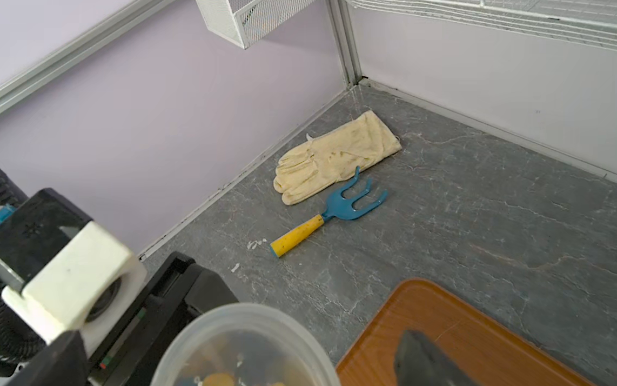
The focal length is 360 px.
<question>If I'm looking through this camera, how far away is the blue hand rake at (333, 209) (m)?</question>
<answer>0.668 meters</answer>
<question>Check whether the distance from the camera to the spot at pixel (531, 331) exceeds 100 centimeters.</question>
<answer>no</answer>
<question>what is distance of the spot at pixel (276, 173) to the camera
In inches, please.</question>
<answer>29.6 inches</answer>
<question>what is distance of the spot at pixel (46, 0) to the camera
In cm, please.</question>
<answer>46.3 centimeters</answer>
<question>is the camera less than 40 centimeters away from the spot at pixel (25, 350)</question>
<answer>yes</answer>
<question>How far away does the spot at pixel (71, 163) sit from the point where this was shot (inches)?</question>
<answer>22.9 inches</answer>
